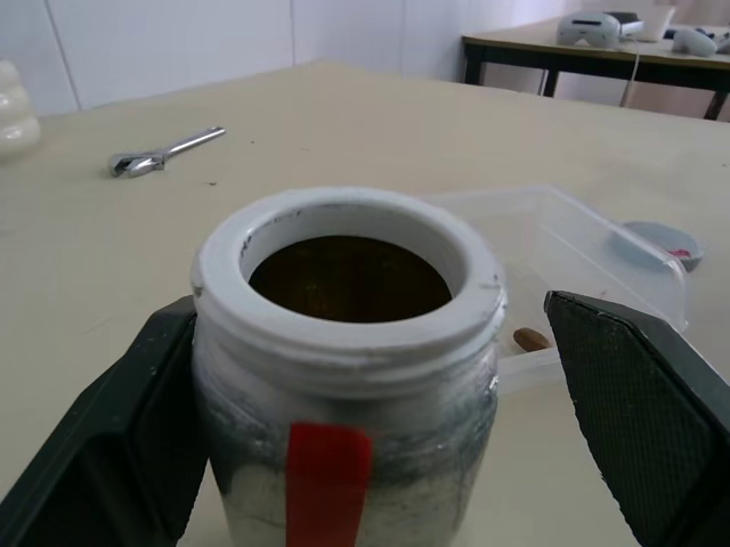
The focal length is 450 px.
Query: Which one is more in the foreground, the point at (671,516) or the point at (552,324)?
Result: the point at (671,516)
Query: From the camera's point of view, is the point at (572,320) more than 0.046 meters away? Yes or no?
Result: yes
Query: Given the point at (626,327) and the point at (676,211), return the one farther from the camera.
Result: the point at (676,211)
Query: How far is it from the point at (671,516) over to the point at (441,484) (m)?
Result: 0.031 meters
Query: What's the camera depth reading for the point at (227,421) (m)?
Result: 0.063 meters
